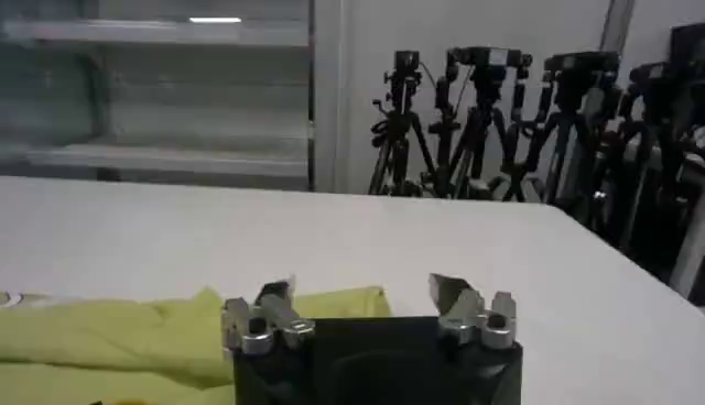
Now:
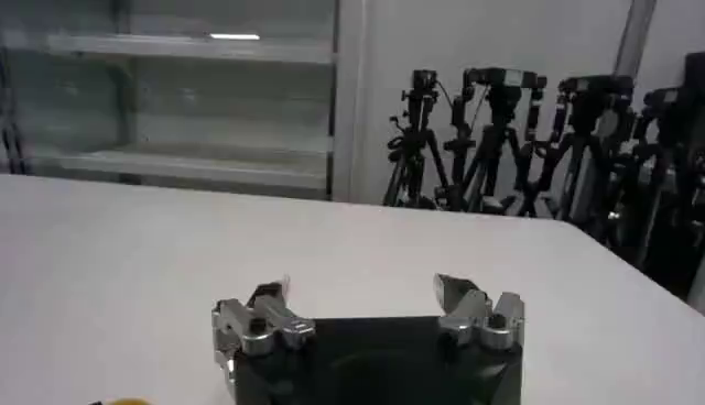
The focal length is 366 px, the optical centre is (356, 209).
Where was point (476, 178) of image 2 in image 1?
[462, 161]
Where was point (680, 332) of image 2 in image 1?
[665, 321]
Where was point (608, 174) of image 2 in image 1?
[594, 153]
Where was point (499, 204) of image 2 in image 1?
[486, 186]
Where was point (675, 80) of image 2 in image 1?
[661, 55]
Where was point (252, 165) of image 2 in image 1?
[233, 155]
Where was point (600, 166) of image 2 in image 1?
[587, 145]
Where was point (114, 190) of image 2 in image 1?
[80, 188]
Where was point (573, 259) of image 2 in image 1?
[558, 245]
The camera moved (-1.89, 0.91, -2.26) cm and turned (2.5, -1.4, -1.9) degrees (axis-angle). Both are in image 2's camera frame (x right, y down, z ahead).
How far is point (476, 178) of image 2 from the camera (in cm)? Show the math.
Match in image 1: (462, 161)
Lens distortion: small
With the camera's turn undone = (462, 161) rotated by (-2.5, 1.4, 1.9) degrees = (473, 181)
Shift in x = 473 - 476 = -3 px, too small to triangulate
Estimated depth ≈ 119.5 cm
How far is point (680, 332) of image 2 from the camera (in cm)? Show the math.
Match in image 1: (665, 321)
Lens distortion: small
With the camera's turn undone = (665, 321) rotated by (-2.5, 1.4, 1.9) degrees = (681, 352)
Shift in y = 352 - 332 = 20 px
Pixels from centre = 352 - 209 = 143 px
Depth = (focal length * move down - pixels from centre * move ahead) / shift = (366 * 0.91 - 143 * (-2.26)) / 20 = (333.06 - (-323.18)) / 20 = 656.24 / 20 = 32.8 cm
